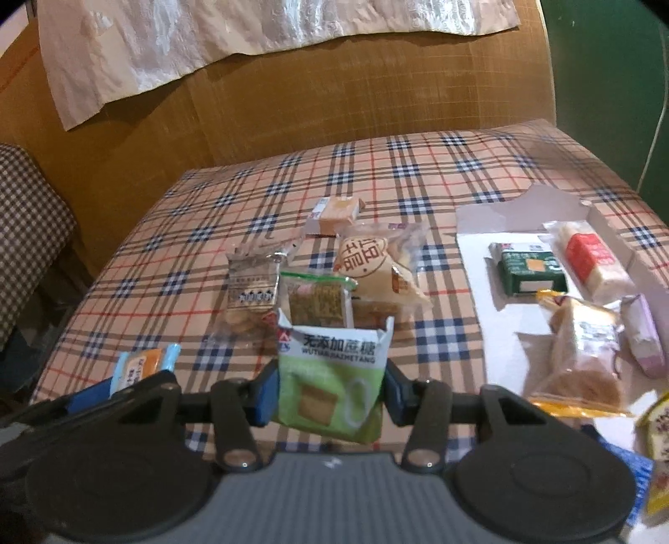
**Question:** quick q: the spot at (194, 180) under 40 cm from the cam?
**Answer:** nope

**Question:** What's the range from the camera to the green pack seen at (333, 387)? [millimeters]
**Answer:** 120 mm

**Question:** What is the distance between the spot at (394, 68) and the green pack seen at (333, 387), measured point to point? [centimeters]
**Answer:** 78.0 cm

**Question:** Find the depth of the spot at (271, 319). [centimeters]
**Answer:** 25.6 cm

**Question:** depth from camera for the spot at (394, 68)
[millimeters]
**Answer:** 612 mm

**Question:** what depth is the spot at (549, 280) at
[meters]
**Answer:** 0.213 m

